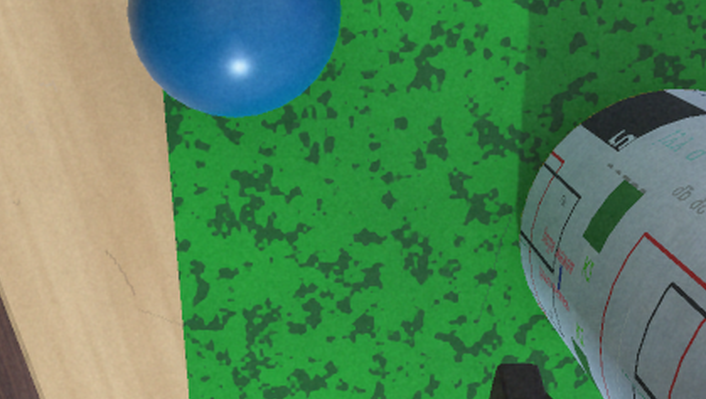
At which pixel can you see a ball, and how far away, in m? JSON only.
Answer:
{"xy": [233, 9], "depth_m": 0.188}

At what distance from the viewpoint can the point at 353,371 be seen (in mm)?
259

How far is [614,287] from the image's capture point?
0.623 feet

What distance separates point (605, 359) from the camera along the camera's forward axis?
0.629 feet

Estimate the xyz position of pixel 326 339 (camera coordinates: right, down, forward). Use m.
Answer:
(-0.007, 0.034, 0.256)

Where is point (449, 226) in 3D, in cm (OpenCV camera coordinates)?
(2.2, 0.6, 25.0)

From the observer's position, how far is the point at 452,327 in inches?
10.17

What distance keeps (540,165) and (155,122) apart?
9.0 cm

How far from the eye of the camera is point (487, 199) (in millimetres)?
249

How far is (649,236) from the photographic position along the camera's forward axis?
186 millimetres

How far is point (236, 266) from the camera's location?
0.248 m

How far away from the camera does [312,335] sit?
0.837 ft
